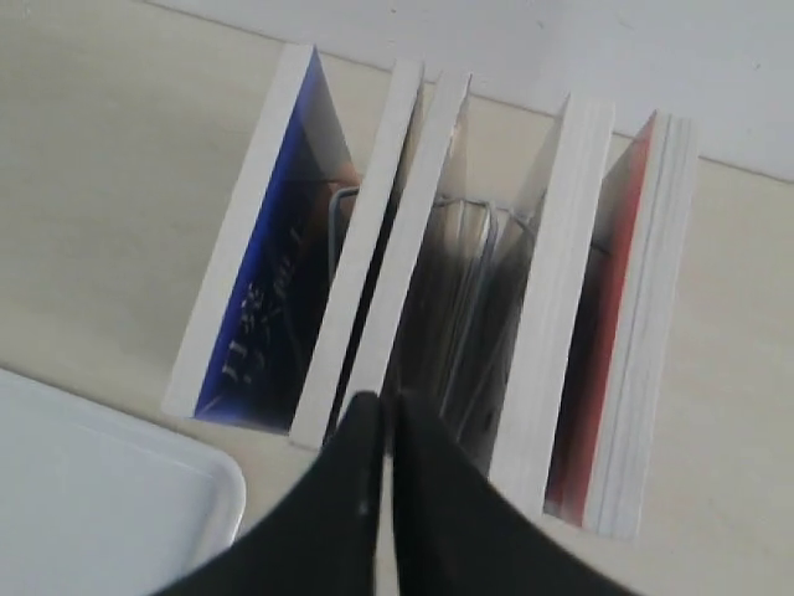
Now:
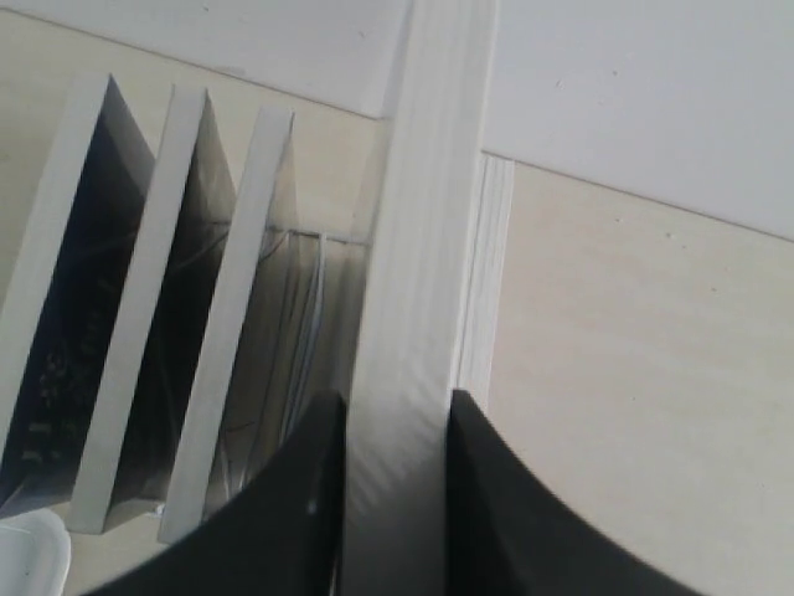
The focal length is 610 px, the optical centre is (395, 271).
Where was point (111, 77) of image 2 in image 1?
[314, 47]
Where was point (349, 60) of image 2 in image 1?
[526, 51]
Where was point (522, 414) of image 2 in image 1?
[699, 427]
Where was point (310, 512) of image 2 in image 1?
on the gripper
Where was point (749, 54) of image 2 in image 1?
out of view
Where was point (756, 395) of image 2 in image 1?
out of view
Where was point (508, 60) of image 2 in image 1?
[699, 40]
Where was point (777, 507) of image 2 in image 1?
out of view
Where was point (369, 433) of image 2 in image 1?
moved
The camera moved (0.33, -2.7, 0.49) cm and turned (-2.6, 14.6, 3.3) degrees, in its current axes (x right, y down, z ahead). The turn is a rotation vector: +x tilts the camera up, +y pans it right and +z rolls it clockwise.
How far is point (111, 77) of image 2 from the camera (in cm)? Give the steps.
Same point in image 1: (314, 47)
Lens distortion: small
Without the rotation = (314, 47) rotated by (2.6, -14.6, -3.3) degrees = (128, 7)
Parallax in y = 7 - 77 = -70 px
Pixels from centre = 7 - 271 = -264 px
Depth = (focal length * move down - pixels from centre * move ahead) / parallax = (610 * (-2.7) - (-264) * 0.49) / (-70) = (-1647 - (-129.36)) / (-70) = -1517.64 / (-70) = 21.7 cm
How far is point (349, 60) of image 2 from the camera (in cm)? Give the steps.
Same point in image 1: (526, 51)
Lens distortion: small
Without the rotation = (526, 51) rotated by (2.6, -14.6, -3.3) degrees = (356, 21)
Parallax in y = 21 - 60 = -39 px
Pixels from centre = 21 - 271 = -250 px
Depth = (focal length * move down - pixels from centre * move ahead) / parallax = (610 * (-2.7) - (-250) * 0.49) / (-39) = (-1647 - (-122.5)) / (-39) = -1524.5 / (-39) = 39.1 cm
